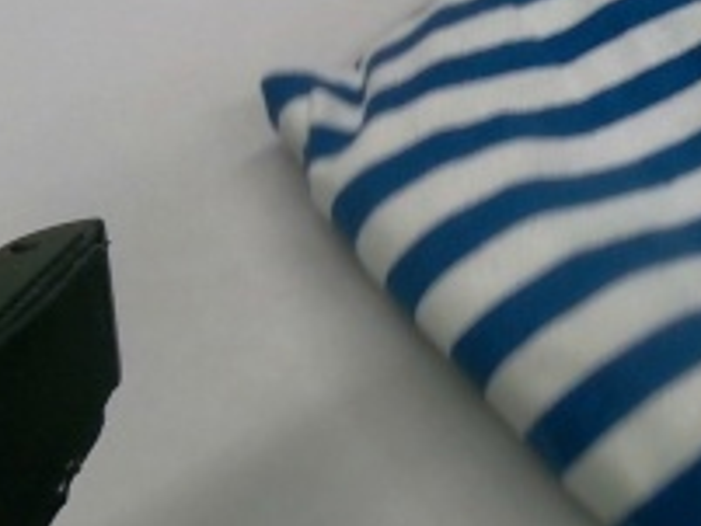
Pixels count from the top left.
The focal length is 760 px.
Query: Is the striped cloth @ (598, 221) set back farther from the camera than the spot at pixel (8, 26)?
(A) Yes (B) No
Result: B
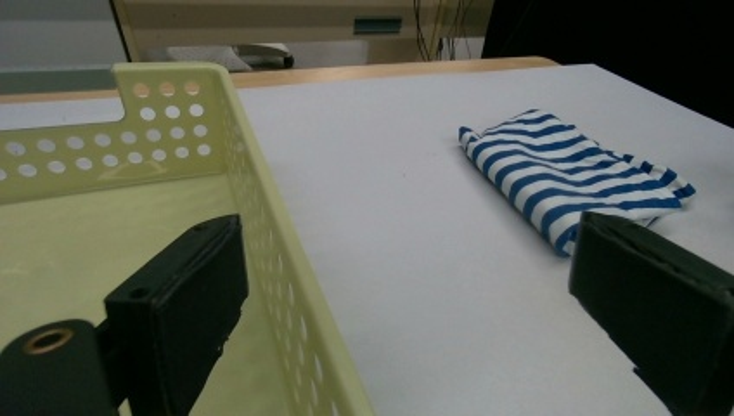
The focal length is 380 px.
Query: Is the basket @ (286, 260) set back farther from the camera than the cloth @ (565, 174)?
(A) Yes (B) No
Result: B
